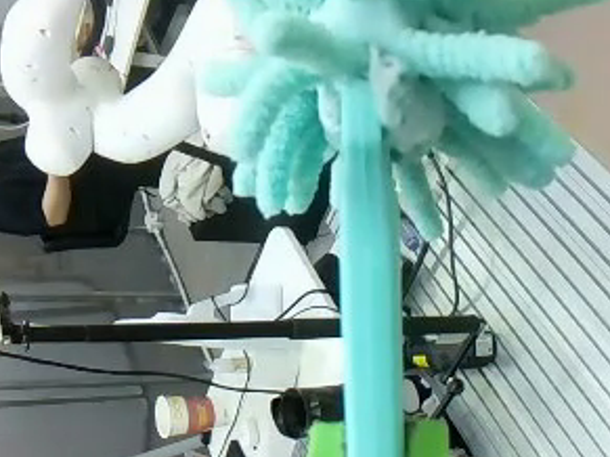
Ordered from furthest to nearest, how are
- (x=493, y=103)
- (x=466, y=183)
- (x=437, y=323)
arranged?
1. (x=466, y=183)
2. (x=437, y=323)
3. (x=493, y=103)

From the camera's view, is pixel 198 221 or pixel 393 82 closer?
pixel 393 82

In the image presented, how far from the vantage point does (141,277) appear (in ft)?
13.708

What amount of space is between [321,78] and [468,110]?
25mm

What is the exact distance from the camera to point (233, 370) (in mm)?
1425

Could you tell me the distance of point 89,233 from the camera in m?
3.050

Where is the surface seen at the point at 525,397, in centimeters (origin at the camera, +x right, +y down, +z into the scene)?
(30.5, 23.2, 99.9)

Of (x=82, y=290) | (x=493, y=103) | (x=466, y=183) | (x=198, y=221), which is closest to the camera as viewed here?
(x=493, y=103)

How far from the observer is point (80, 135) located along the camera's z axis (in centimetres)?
114.6

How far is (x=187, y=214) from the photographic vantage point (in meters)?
2.556

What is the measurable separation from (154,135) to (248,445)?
2.177ft

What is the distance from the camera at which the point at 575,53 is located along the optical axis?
0.776 metres

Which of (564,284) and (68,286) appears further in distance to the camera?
(68,286)

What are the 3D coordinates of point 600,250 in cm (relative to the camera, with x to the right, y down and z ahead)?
(37.2, 2.4, 90.5)

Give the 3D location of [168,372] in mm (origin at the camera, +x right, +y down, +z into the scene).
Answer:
(-724, 748, 3897)

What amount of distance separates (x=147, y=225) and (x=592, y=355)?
3718 millimetres

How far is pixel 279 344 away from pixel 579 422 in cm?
56.6

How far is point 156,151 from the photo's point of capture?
1155 mm

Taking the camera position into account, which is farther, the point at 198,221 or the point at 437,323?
the point at 198,221

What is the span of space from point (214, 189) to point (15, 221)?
1.049 metres

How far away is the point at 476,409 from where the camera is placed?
107.4 cm

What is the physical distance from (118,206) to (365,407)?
2.997m

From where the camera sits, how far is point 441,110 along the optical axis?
127 mm
